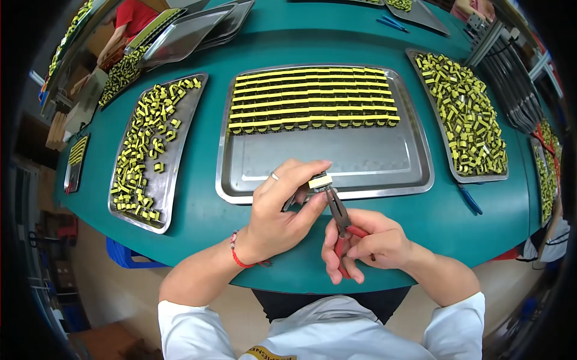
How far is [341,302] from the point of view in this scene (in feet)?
1.277

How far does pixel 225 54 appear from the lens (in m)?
0.425

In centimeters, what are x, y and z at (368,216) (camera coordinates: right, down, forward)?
(8.7, 4.4, 19.8)

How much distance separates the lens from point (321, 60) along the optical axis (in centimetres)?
42.4

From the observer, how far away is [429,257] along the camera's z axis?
0.188 metres

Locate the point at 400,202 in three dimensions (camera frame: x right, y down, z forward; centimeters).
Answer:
(17.7, 4.1, 26.8)

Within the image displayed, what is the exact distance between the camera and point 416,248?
7.67 inches

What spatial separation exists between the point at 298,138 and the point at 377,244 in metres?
0.223

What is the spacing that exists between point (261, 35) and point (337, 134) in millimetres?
408

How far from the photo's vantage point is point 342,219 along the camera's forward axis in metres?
0.189

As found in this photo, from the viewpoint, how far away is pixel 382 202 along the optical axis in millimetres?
271

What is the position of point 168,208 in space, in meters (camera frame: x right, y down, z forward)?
(-0.241, 0.059, 0.296)

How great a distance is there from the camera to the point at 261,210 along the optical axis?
18.2 centimetres

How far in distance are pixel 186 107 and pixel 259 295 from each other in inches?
21.86

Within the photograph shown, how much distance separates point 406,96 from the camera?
0.317 m

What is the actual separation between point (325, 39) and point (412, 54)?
258mm
